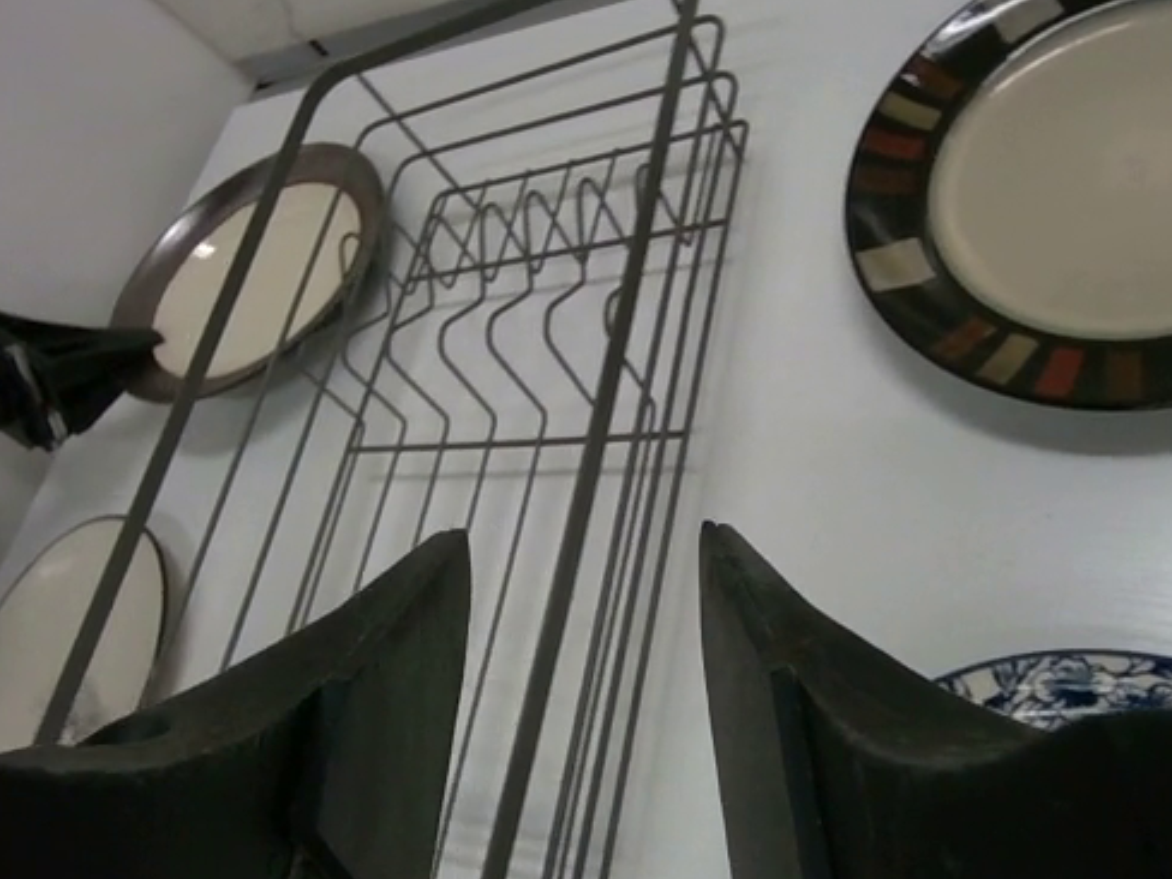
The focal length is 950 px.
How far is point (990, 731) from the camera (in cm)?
6.9
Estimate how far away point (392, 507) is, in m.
0.504
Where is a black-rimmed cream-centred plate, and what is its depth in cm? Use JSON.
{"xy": [1117, 178], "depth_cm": 36.0}
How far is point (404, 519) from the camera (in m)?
0.494
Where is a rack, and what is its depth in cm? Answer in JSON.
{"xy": [503, 387], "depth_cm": 49.8}
